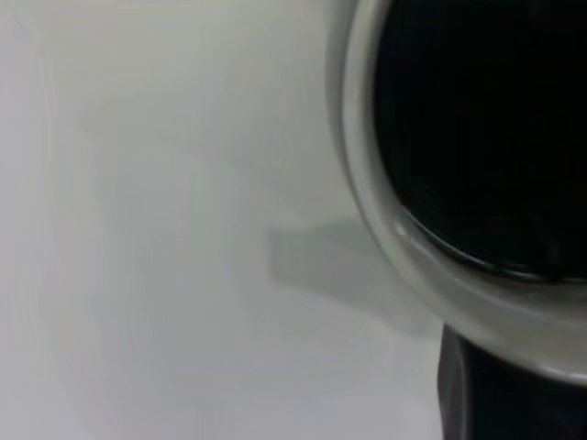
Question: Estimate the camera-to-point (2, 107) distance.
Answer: ~22.3cm

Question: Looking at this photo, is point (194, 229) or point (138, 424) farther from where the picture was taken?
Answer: Point (138, 424)

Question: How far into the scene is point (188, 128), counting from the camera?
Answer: ~20.8cm

